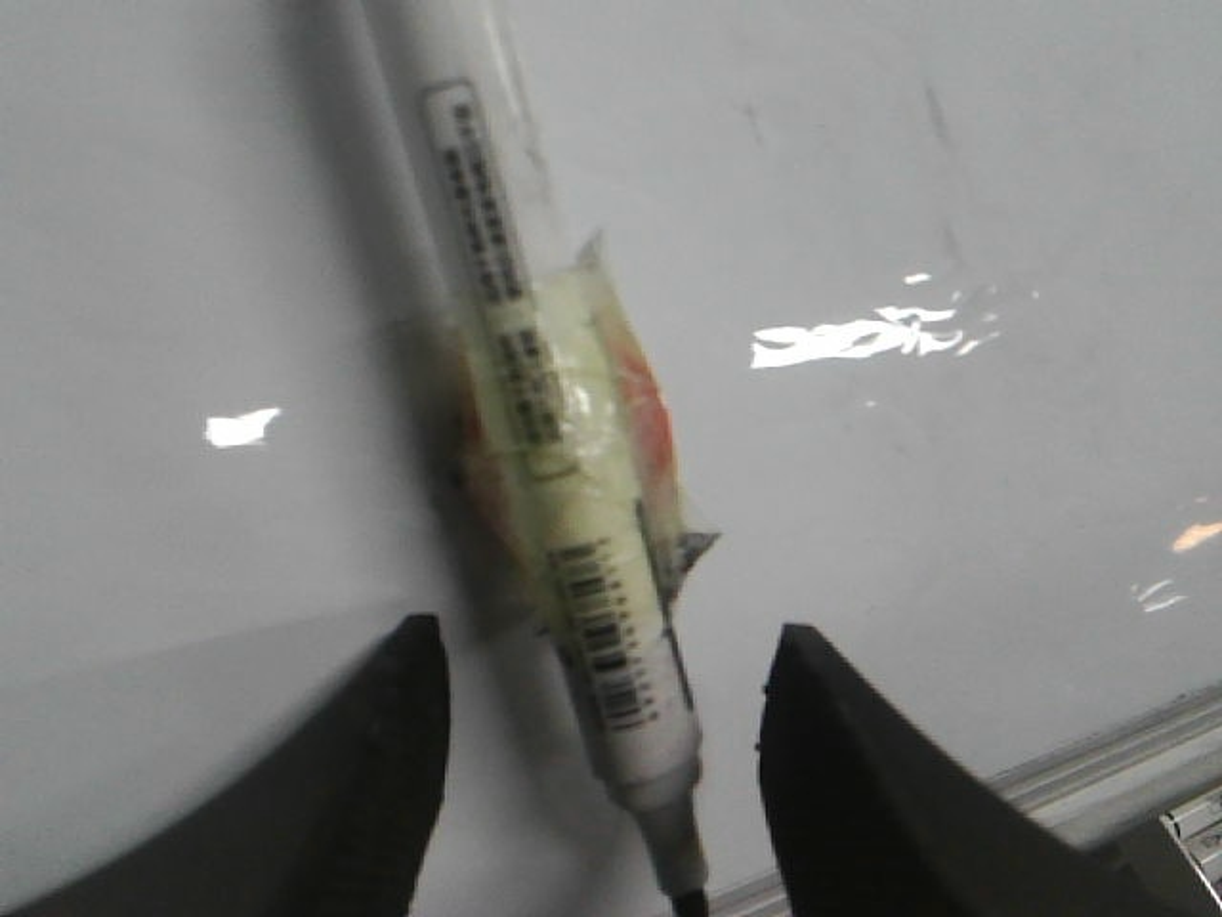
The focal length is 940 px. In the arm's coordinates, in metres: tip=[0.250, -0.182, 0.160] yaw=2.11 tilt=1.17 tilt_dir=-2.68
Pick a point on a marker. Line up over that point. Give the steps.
Marker: at (548, 400)
Where the gripper would land: (608, 688)
Offset right in the image ≈ -0.013 m
Offset up in the image ≈ 0.019 m
Image right, in the arm's axes = (cos(yaw), sin(yaw)) = (cos(2.11), sin(2.11)) = (-0.513, 0.858)
Image up, in the arm's axes = (-sin(yaw), cos(yaw)) = (-0.858, -0.513)
Move = offset right × image right + offset up × image up = -0.013 × (-0.513, 0.858) + 0.019 × (-0.858, -0.513) = (-0.010, -0.021) m
Goal = tip + move = (0.250, -0.182) + (-0.010, -0.021) = (0.240, -0.203) m
Length of the move = √((-0.010)² + (-0.021)²) = 0.023 m
Lined up already (within 0.02 m)? 0.023 ≥ 0.02, so no
